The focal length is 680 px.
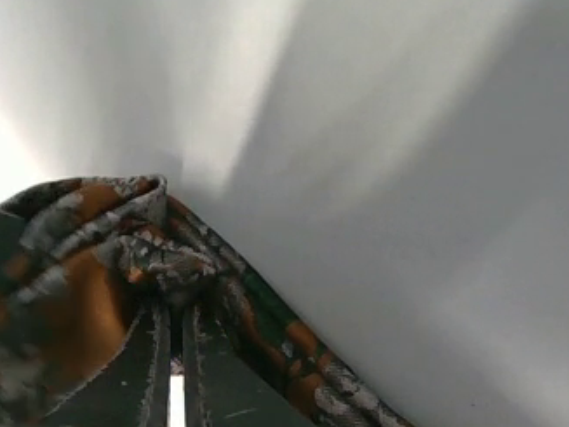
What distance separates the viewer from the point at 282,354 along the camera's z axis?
0.131m

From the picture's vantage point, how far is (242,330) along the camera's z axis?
0.134 metres

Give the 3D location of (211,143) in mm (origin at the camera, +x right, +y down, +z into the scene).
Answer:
(-15, -14, 136)

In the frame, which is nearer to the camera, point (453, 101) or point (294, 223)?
point (453, 101)

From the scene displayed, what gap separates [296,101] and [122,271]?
0.047 meters

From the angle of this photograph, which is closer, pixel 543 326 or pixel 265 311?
pixel 543 326

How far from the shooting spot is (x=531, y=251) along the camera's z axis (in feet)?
0.349

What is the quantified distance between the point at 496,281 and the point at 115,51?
8.9 cm

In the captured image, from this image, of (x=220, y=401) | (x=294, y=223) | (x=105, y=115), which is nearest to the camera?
(x=220, y=401)

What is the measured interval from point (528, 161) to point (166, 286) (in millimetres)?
68

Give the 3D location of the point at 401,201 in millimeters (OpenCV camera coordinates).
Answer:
(19, -2, 116)

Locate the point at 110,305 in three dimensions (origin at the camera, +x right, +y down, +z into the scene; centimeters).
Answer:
(-3.4, 1.8, 13.0)

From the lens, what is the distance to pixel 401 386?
12.9cm

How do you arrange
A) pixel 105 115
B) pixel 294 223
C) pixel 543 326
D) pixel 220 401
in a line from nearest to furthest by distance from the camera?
pixel 220 401
pixel 543 326
pixel 294 223
pixel 105 115

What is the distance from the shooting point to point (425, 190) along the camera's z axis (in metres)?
0.113

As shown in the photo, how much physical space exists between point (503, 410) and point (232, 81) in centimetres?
7.4

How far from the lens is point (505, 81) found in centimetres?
10.0

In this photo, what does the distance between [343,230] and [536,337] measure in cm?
3.5

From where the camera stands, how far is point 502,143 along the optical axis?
10.3 cm

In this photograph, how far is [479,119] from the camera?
0.342ft

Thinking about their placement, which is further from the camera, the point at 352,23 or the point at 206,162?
the point at 206,162

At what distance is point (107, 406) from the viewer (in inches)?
3.33

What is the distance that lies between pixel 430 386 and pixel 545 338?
0.024 m
